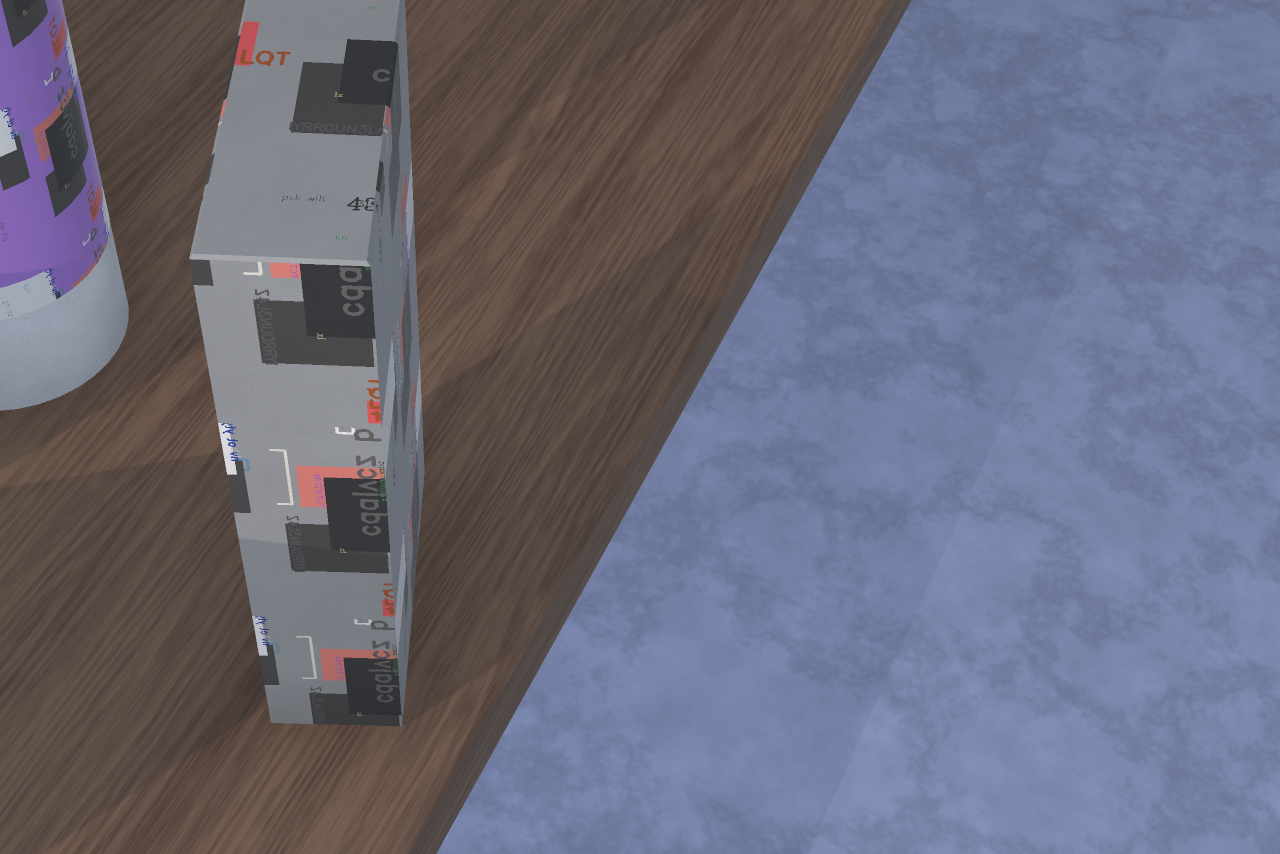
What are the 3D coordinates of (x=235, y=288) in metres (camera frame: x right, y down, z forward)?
(-0.083, -0.028, 0.366)

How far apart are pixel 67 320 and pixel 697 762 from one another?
1.081 meters

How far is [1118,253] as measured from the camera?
6.595ft

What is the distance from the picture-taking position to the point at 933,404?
1845 mm

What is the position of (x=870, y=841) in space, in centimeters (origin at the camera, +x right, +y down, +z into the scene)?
(19.6, 35.3, 151.9)

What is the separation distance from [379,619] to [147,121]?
279 mm

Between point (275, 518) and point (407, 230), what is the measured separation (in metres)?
0.082

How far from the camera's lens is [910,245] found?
1.996m

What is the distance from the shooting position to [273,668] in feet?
1.562

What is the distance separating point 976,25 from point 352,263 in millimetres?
2022

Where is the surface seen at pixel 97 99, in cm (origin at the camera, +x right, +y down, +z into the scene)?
(-20.1, -12.1, 66.2)

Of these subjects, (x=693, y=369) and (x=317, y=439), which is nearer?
(x=317, y=439)

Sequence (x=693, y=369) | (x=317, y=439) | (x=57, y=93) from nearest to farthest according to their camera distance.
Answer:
(x=317, y=439) < (x=57, y=93) < (x=693, y=369)

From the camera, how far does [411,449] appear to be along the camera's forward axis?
0.497m

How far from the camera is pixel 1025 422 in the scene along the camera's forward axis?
183.7 cm

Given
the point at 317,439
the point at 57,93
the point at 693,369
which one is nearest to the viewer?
the point at 317,439

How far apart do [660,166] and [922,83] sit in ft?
5.231

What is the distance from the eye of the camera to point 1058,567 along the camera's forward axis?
172.0 centimetres

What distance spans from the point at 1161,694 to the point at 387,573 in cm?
132.4

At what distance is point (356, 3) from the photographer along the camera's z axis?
415 millimetres

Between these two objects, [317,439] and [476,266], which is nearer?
[317,439]

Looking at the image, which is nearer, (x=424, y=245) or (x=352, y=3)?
(x=352, y=3)

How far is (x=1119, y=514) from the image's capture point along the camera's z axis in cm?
176.7
